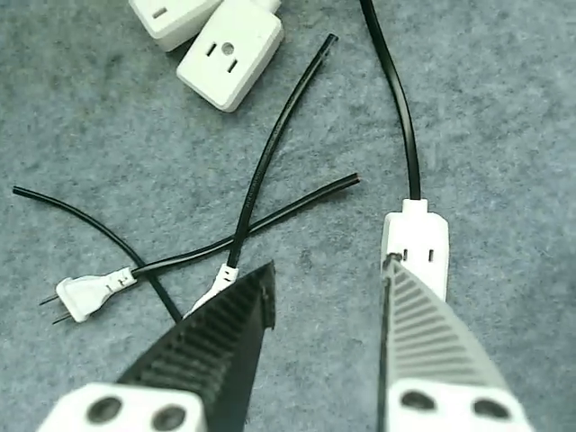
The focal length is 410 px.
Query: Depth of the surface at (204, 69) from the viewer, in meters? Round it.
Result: ~0.19 meters
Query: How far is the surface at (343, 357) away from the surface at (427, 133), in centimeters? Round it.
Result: ~13 centimeters
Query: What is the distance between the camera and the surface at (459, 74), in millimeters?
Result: ~197 millimeters
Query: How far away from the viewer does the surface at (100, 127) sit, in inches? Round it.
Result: ~8 inches
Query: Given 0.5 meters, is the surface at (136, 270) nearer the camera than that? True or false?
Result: True
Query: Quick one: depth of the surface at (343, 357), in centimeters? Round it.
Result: ~22 centimeters
